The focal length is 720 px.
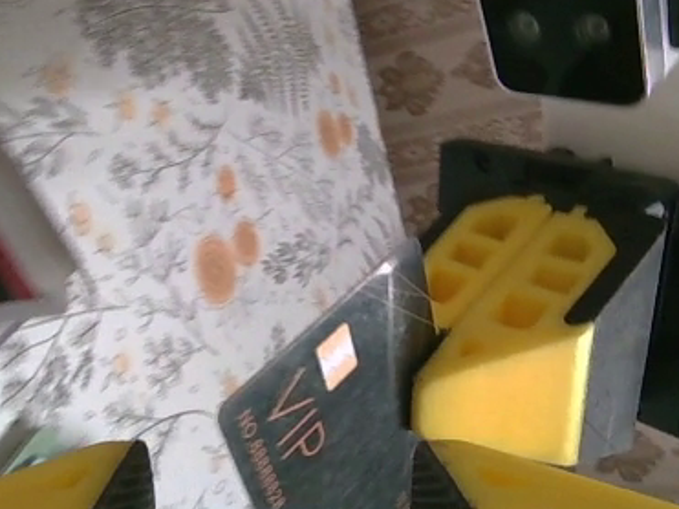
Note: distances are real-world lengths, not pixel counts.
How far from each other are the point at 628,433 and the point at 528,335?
2.06 inches

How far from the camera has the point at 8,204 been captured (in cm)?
16.0

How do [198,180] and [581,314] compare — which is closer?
[581,314]

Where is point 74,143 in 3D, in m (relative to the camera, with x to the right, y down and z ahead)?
(-0.117, -0.049, 0.303)

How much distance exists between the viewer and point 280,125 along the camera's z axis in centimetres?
50.0

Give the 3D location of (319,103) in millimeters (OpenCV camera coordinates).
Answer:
(-17, -122, 570)

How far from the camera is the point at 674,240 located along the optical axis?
0.624ft

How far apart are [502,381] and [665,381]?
7.0 centimetres

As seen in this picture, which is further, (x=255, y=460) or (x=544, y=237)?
(x=544, y=237)

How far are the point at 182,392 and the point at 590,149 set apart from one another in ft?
0.757

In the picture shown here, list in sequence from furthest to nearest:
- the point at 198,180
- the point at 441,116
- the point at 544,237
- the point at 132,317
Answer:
the point at 441,116 → the point at 198,180 → the point at 132,317 → the point at 544,237

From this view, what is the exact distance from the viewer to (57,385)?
0.279 metres

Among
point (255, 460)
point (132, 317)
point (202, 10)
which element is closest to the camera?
point (255, 460)

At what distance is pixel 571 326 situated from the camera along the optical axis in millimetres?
151

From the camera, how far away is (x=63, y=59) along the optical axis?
0.302 m

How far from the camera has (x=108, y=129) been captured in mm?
326

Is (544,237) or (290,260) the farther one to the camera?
(290,260)

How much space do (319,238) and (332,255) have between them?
2.3cm

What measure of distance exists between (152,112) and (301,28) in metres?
0.231

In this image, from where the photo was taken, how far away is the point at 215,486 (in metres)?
0.370

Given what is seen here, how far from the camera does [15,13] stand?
0.918 ft

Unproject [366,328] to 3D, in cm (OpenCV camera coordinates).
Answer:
(0.5, 1.4, 13.7)

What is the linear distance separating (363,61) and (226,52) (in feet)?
0.877
